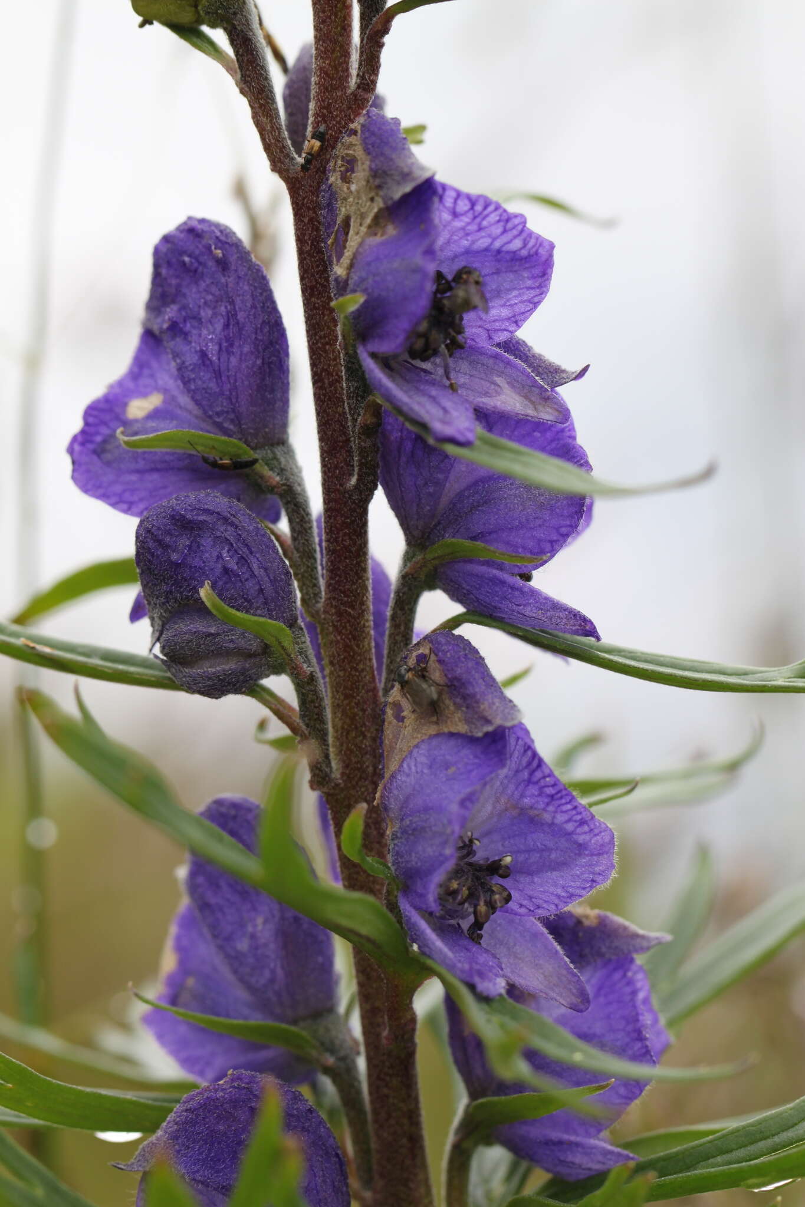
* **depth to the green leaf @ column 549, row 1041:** 0.16 m
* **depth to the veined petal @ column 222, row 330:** 0.19 m
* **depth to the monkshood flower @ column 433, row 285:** 0.17 m
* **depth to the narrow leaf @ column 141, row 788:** 0.15 m
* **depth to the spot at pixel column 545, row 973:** 0.18 m
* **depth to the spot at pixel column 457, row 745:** 0.17 m
